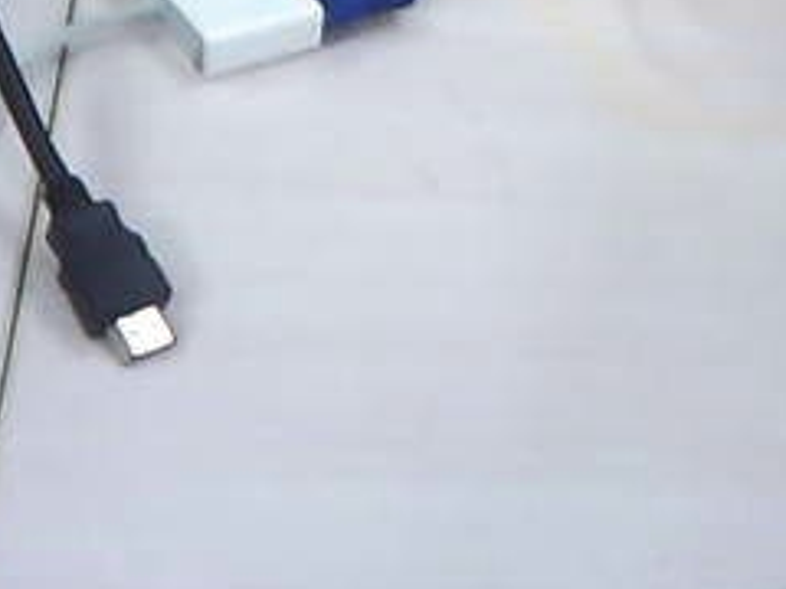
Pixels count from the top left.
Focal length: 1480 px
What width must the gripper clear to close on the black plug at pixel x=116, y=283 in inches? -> about 0.8 in
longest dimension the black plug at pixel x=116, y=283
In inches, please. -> about 1.8 in
